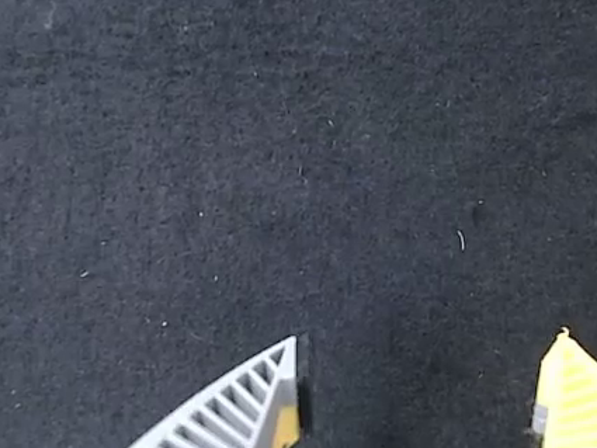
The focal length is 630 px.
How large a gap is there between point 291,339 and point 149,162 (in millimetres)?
66

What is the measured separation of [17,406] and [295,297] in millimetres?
73

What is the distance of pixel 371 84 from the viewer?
0.177 metres

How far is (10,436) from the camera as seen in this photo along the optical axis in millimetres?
158

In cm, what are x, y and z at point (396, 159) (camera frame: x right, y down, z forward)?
(2.6, -1.7, 16.8)

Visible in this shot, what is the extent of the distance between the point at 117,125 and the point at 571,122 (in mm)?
124

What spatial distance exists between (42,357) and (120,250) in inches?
1.28

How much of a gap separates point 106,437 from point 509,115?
130mm

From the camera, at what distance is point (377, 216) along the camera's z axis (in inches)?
6.42

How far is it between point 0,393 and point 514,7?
170 mm

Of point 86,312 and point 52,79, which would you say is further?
point 52,79

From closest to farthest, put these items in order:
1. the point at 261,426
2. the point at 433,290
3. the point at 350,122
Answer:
1. the point at 261,426
2. the point at 433,290
3. the point at 350,122

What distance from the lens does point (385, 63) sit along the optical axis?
0.179 meters

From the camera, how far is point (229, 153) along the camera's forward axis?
0.177m

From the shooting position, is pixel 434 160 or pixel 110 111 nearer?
pixel 434 160

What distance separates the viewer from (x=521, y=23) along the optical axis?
17.6 cm

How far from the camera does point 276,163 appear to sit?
0.569 ft

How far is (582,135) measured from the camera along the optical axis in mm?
161

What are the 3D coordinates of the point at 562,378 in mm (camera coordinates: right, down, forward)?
(47, 28, 109)

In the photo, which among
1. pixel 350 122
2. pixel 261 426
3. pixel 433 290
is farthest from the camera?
pixel 350 122

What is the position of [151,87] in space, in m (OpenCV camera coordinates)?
(-0.042, -0.039, 0.189)

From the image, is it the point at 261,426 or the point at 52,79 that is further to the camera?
the point at 52,79

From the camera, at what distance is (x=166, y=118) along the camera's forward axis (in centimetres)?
18.4
